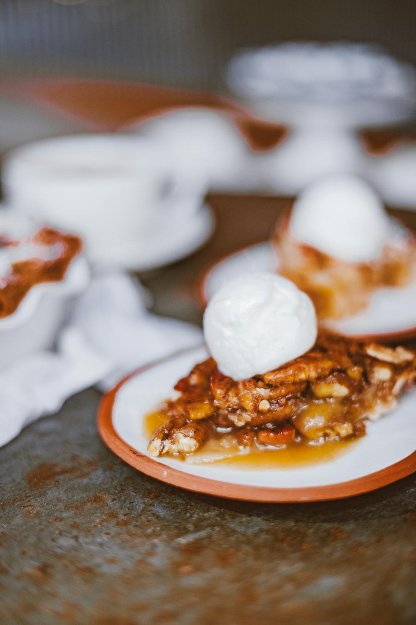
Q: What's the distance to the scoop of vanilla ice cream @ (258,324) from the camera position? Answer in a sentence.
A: It's roughly 16.6in from the lens.
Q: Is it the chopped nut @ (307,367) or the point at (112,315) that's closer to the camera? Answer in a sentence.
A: I'd say the chopped nut @ (307,367).
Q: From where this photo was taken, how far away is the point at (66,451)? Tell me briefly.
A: Looks like 17.2in.
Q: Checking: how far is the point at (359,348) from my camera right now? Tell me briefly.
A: 17.6in.
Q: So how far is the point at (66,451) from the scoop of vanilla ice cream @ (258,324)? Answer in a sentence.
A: The distance is about 4.3in.
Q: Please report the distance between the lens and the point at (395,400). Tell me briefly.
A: Close to 17.2in.
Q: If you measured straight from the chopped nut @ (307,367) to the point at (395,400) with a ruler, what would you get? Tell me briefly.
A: 1.9in
